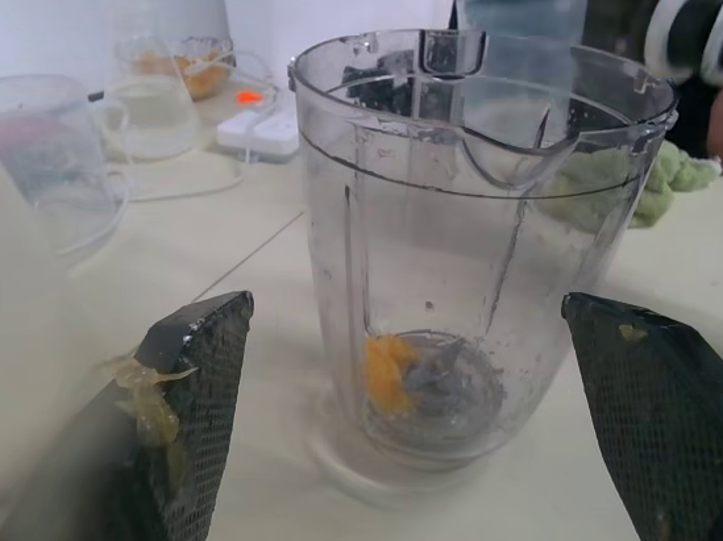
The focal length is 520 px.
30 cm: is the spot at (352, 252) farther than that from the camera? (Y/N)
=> N
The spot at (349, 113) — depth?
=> around 0.140 m
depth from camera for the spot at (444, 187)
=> around 0.138 m
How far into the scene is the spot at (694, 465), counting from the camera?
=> around 0.063 m
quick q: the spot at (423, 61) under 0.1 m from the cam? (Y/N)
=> N
